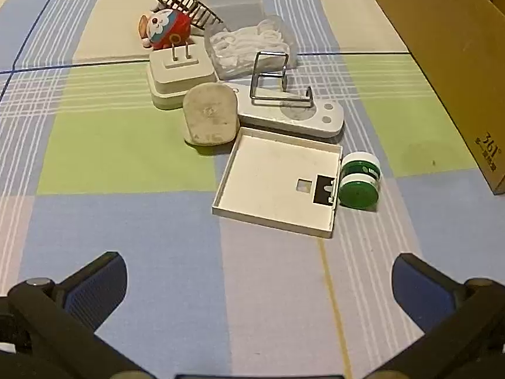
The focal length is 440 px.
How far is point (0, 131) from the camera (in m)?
0.356
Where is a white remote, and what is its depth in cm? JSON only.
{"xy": [296, 118], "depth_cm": 36.3}
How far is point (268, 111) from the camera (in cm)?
36.8
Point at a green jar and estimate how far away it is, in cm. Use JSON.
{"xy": [360, 183], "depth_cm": 30.8}
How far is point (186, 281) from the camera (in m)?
0.278
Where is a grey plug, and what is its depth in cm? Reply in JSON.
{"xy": [211, 115], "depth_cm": 34.2}
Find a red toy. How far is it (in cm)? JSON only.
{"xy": [164, 30], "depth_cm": 40.9}
